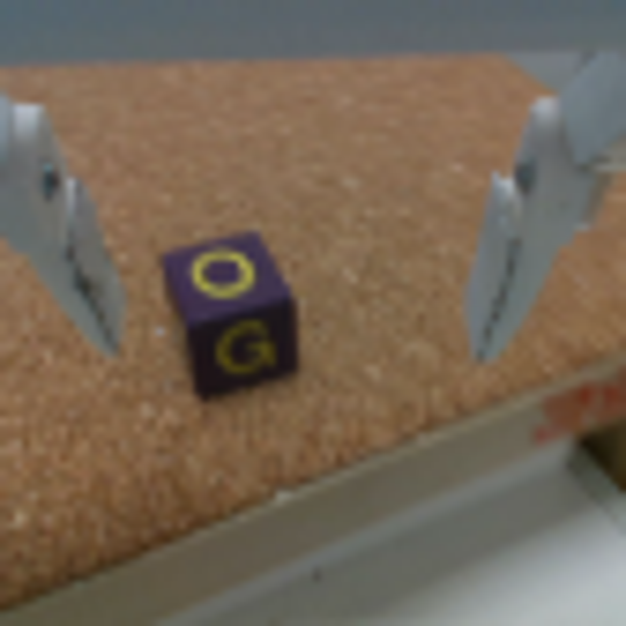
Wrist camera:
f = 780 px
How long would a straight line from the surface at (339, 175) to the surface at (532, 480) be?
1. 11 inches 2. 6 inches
2. 6 inches
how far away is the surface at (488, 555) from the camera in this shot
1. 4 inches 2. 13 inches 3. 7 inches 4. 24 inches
2. 13 inches
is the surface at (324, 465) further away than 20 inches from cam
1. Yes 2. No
2. No
